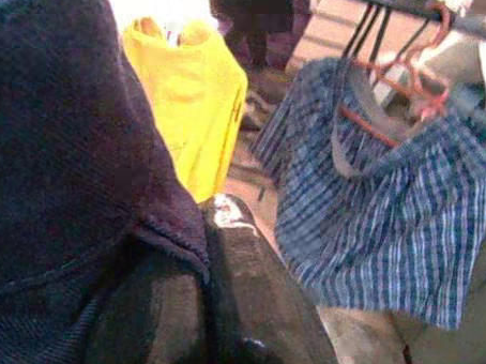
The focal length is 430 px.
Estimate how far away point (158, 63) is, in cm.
61.5
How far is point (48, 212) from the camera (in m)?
0.066
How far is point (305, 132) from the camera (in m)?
0.725
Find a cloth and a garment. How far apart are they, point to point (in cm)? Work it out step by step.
Cloth: at (381, 226), depth ≈ 65.1 cm
Garment: at (194, 79), depth ≈ 62.8 cm
Difference across the image ≈ 35.5 cm
Depth difference = 65.1 - 62.8 = 2.3 cm
Distance = √(difference across the image² + depth difference²) = √(35.5² + 2.3²) = 35.6 cm
